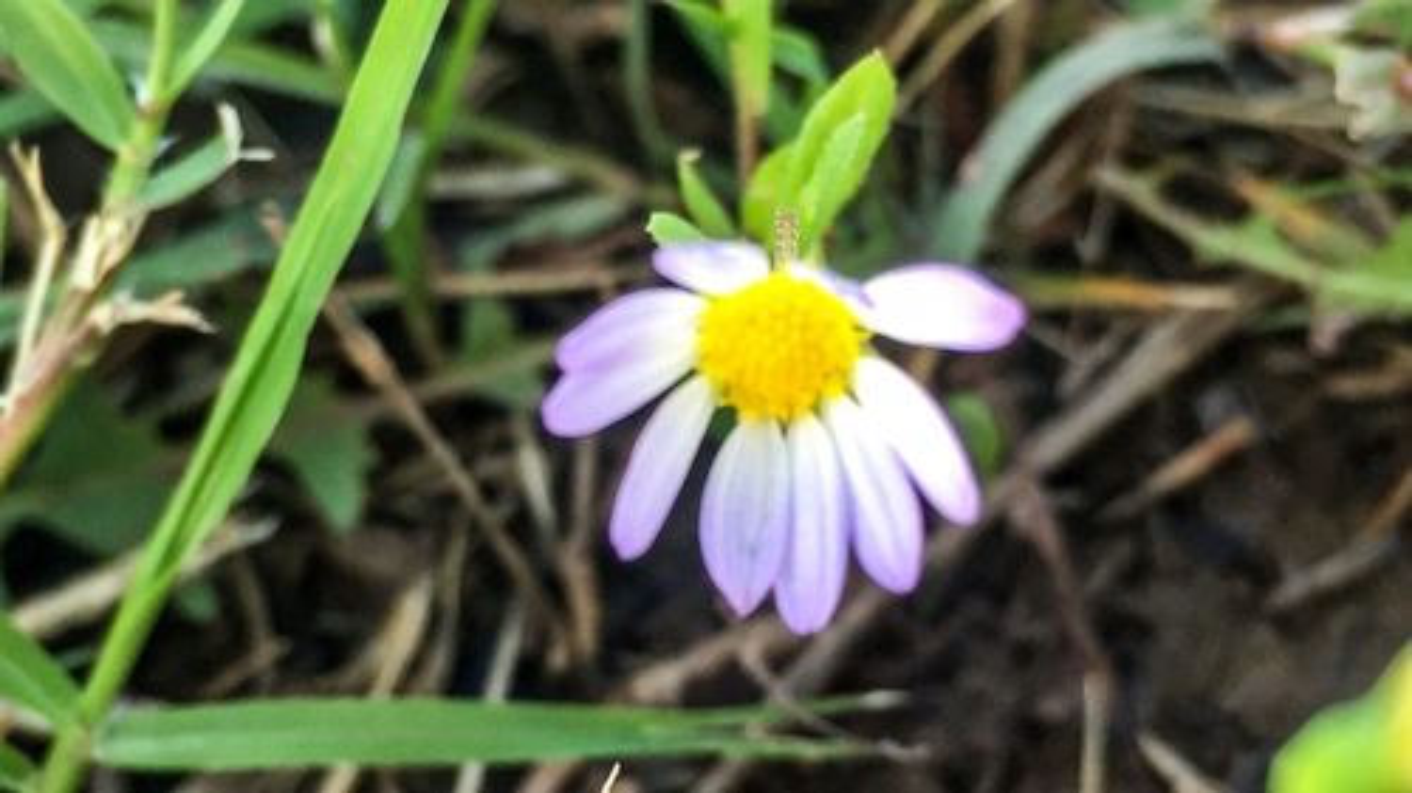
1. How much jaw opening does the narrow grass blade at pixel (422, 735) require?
0.003 metres
